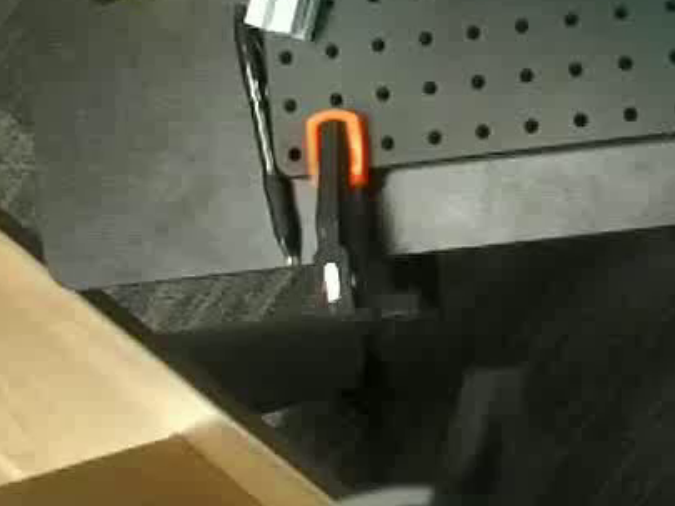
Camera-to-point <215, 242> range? The depth is 69.4 centimetres.
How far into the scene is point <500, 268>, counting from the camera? Point <500, 268> sits about 144.3 centimetres away.
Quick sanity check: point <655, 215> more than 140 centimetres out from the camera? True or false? false
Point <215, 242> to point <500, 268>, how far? About 79.2 centimetres.
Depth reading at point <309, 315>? It's about 138.9 centimetres away.
